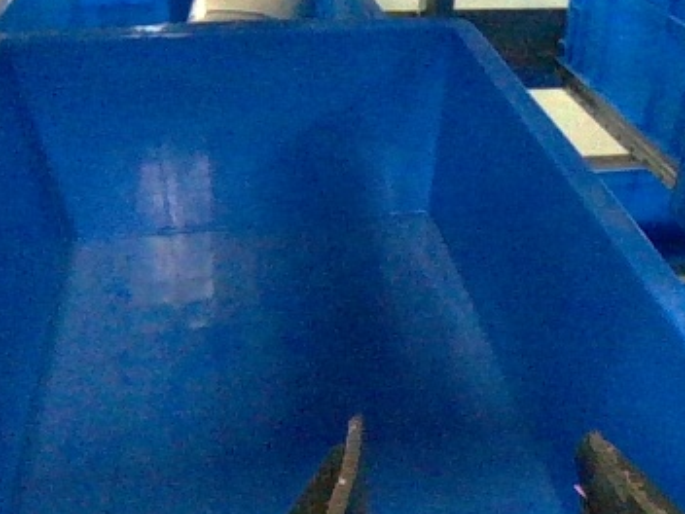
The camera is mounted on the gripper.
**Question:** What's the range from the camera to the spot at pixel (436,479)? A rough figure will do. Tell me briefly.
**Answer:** Roughly 46 cm from the viewpoint.

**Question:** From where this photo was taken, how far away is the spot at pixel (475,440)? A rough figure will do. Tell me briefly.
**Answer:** 48 cm or so.

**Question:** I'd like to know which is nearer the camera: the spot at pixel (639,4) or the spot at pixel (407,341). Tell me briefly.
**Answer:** The closer one is the spot at pixel (407,341).

